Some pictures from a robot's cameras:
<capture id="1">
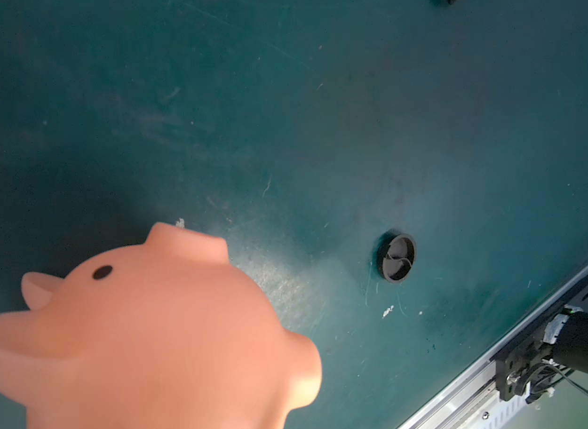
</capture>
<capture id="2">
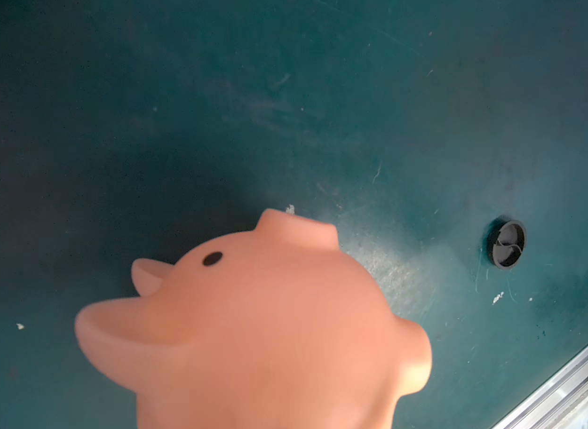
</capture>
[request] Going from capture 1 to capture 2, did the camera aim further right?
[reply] No.
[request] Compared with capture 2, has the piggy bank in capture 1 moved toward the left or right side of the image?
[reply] Left.
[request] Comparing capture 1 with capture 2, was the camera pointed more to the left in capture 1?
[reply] No.
